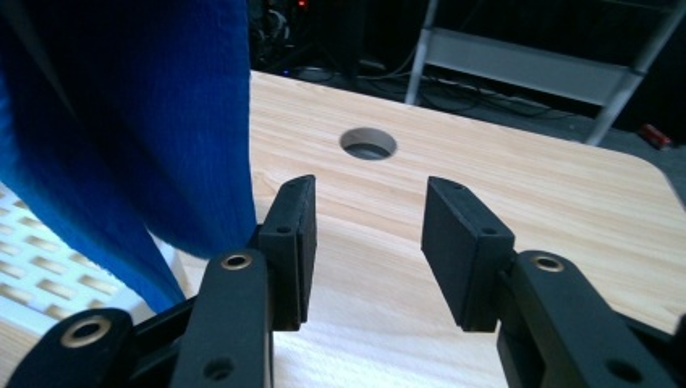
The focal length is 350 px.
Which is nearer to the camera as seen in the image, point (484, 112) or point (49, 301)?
point (49, 301)

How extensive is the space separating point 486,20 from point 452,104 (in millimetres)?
392

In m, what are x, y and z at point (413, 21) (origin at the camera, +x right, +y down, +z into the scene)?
(0.345, -0.835, 1.700)

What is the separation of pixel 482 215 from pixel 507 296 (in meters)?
0.019

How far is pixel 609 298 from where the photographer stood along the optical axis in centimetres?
20.6

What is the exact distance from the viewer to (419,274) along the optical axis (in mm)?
207

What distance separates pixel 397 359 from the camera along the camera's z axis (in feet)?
0.556

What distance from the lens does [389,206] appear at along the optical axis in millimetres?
249

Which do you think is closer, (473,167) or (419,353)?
(419,353)

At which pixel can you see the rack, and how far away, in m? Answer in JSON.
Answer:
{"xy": [49, 274], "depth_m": 0.176}

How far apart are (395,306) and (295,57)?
69.43 inches

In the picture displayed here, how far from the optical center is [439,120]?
0.343m

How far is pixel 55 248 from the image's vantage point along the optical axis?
18.8 cm

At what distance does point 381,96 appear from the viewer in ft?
5.685

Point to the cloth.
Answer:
(138, 122)

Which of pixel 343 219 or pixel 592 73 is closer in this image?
pixel 343 219

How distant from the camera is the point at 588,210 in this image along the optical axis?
0.858 feet

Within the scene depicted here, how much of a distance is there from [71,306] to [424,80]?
1.874 metres

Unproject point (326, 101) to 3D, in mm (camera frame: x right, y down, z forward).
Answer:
(-16, -94, 355)
